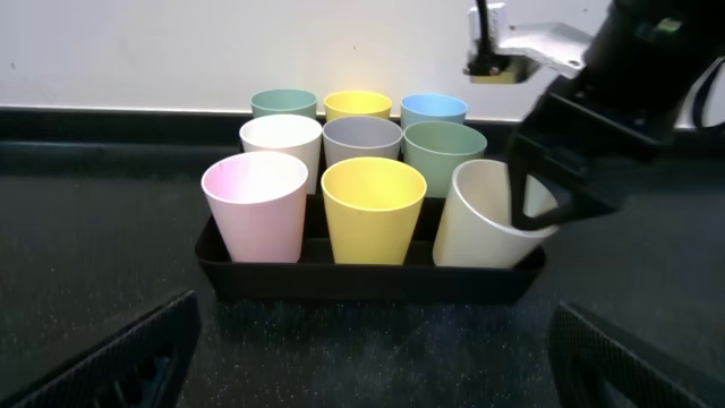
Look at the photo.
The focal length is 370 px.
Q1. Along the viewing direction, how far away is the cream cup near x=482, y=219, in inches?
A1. 9.4 in.

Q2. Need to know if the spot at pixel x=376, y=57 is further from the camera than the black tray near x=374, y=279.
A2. Yes.

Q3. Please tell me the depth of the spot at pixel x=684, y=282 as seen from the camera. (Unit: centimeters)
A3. 31.2 cm.

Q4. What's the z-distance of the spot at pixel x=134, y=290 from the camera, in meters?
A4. 0.284 m.

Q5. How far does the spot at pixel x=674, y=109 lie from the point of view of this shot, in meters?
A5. 0.189 m.

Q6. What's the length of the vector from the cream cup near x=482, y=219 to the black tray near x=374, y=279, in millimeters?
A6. 86 mm.

